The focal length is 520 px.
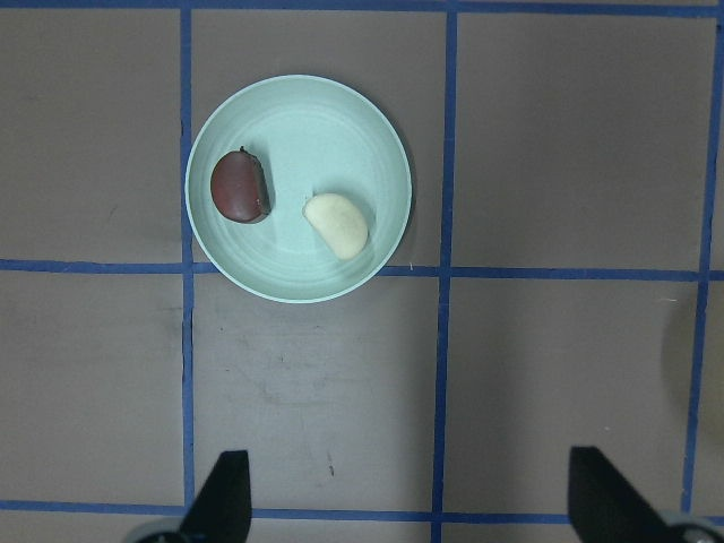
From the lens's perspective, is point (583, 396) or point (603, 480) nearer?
point (603, 480)

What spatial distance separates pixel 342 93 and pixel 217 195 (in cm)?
14.0

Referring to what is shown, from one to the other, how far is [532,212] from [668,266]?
0.451ft

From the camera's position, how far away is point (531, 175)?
0.484 metres

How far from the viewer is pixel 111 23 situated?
47.7 centimetres

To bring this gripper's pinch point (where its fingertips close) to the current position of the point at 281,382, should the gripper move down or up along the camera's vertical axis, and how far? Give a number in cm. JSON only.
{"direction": "down", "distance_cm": 5.0}

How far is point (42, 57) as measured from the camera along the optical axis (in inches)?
18.92

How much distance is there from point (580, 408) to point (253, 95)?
420mm

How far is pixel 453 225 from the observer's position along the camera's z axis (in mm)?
489

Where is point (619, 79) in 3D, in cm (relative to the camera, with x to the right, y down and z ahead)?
(23.0, -17.4, 47.6)

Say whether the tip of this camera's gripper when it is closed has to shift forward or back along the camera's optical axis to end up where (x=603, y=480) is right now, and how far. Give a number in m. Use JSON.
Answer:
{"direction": "back", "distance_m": 0.034}

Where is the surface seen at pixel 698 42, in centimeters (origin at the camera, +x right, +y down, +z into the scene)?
(30.1, -20.7, 47.2)

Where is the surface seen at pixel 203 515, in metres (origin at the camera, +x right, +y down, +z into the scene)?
(-0.036, 0.053, 0.114)

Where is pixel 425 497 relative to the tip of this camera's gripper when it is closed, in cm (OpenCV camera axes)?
(4.6, 16.2, 34.9)

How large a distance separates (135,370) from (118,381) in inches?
0.80

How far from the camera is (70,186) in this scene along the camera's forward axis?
490 mm

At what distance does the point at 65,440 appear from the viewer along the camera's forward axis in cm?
51.0

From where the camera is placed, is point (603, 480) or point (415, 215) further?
point (415, 215)

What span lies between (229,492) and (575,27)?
1.624 ft

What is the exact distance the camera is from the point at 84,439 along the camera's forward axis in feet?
1.673

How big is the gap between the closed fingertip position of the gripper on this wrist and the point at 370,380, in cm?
34.4

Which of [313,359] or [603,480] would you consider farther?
[313,359]

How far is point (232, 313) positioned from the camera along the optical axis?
49.8 cm

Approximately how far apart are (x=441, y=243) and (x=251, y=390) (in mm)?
230

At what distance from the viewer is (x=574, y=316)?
19.45 inches
